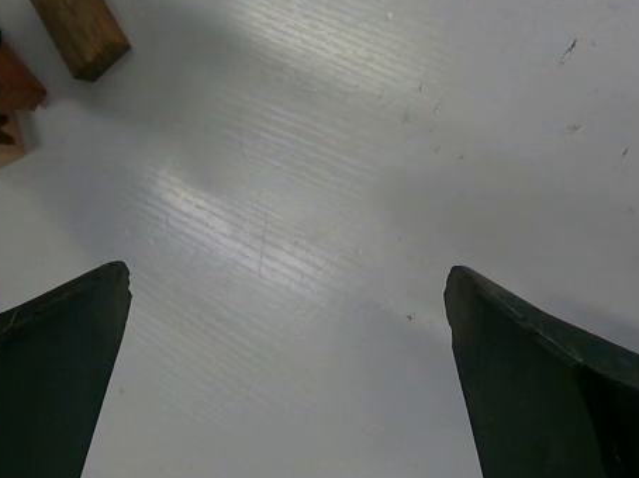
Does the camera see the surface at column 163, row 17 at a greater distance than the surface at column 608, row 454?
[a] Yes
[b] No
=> a
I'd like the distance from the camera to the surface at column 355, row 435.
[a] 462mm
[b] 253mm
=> b
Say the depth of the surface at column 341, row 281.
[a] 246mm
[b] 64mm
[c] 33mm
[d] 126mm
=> a
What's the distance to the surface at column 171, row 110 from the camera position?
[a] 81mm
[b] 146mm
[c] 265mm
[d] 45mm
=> c
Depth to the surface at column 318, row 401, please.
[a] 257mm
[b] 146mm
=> a
